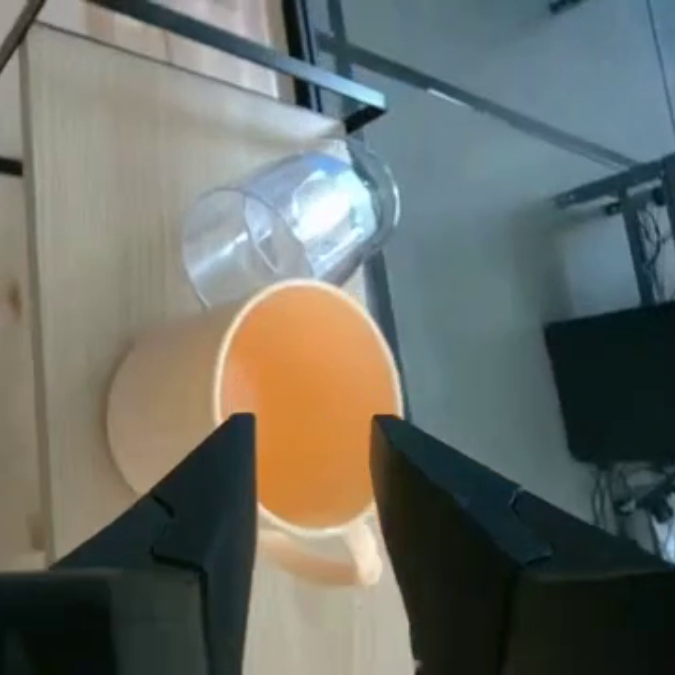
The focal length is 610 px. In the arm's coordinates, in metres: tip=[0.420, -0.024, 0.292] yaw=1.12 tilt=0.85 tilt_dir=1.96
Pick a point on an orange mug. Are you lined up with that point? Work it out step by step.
Orange mug: pixel (280, 357)
Where the gripper would land if lowered straight down: (41, 459)
Offset right in the image ≈ 0.073 m
Offset up in the image ≈ 0.041 m
Image right, in the arm's axes = (cos(yaw), sin(yaw)) = (cos(1.12), sin(1.12)) = (0.436, 0.900)
Image up, in the arm's axes = (-sin(yaw), cos(yaw)) = (-0.900, 0.436)
Move = offset right × image right + offset up × image up = 0.073 × (0.436, 0.900) + 0.041 × (-0.900, 0.436) = (-0.005, 0.084) m
Target = tip + move = (0.420, -0.024) + (-0.005, 0.084) = (0.415, 0.060) m
Length of the move = √((-0.005)² + 0.084²) = 0.084 m
Lined up (within 0.02 m)? 0.084 ≥ 0.02, so no
